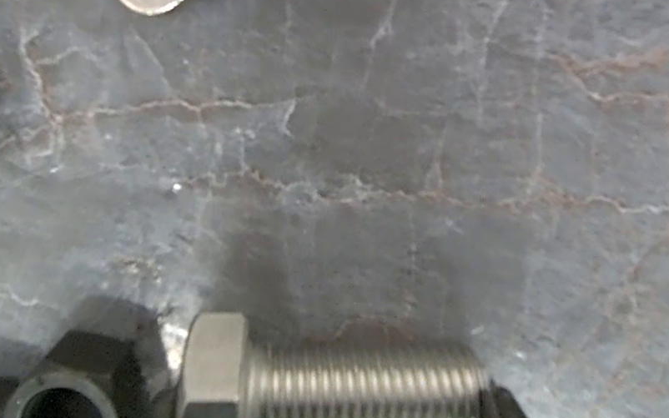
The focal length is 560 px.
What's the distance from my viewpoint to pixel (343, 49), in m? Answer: It's roughly 0.097 metres from the lens.
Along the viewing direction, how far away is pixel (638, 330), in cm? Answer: About 11.1 centimetres from the camera.
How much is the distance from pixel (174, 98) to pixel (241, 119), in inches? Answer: The distance is about 0.5 inches.
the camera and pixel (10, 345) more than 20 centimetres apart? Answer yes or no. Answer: No
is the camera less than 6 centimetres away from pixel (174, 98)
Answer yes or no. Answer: No
